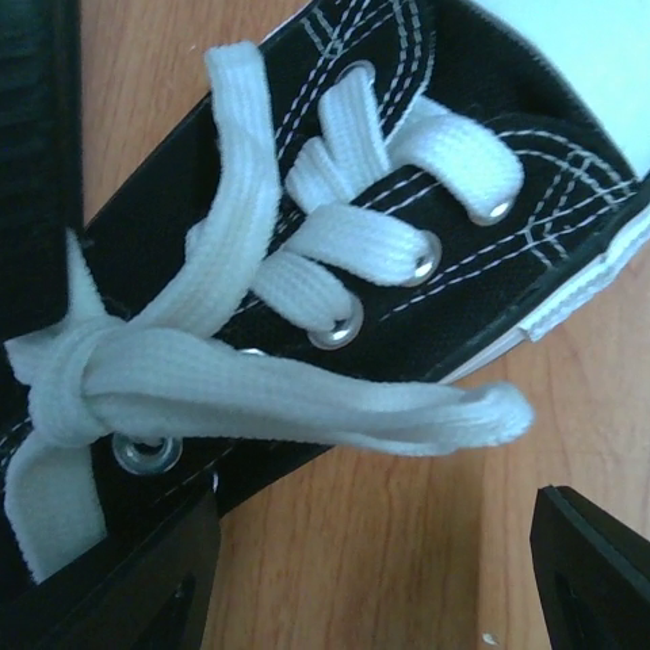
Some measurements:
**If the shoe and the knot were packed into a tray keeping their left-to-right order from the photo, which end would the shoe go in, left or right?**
Right.

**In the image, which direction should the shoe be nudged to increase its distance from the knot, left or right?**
Right.

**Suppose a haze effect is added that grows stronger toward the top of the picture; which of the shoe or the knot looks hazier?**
The shoe.

